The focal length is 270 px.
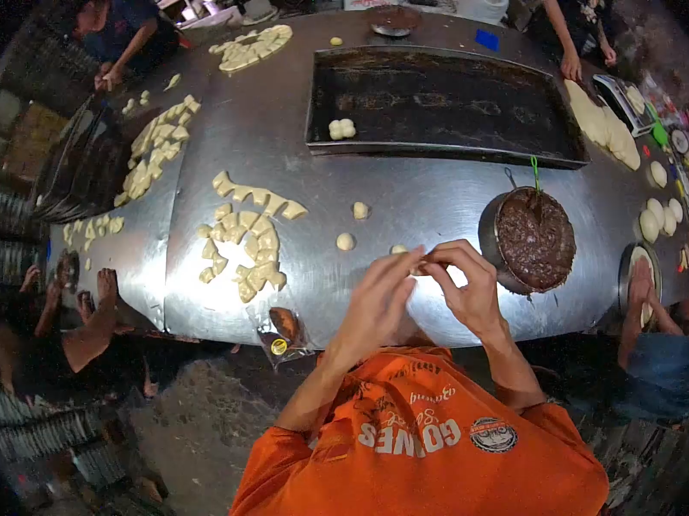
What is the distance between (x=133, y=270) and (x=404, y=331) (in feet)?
2.628

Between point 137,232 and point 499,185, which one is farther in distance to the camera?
point 137,232

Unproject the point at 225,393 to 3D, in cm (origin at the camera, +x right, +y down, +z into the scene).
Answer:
(-75.6, 84.6, 139.0)

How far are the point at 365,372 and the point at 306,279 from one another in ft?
0.800

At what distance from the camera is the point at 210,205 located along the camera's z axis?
61.9cm

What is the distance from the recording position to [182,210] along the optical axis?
63.4 centimetres

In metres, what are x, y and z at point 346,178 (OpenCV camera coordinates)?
(0.004, -0.185, 0.600)

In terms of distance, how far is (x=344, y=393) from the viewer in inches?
16.10

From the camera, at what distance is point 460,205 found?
0.568m

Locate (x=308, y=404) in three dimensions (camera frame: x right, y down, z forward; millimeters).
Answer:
(-53, 214, 343)

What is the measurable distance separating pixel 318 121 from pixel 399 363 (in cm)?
59.1

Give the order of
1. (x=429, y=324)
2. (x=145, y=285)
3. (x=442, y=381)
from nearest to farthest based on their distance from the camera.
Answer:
(x=442, y=381) < (x=429, y=324) < (x=145, y=285)

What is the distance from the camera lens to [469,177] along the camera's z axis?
22.80 inches

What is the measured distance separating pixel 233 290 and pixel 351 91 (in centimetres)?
60.1

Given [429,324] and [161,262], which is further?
[161,262]

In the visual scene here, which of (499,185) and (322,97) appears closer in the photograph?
(499,185)

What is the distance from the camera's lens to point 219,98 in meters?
0.691

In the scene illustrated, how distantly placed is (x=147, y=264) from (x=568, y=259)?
1141 millimetres

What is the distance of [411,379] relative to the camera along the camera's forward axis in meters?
0.360

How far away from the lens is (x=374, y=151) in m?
0.605

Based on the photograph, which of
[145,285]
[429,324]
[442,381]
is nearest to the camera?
[442,381]

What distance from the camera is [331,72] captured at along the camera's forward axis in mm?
628

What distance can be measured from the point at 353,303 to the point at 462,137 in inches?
21.35
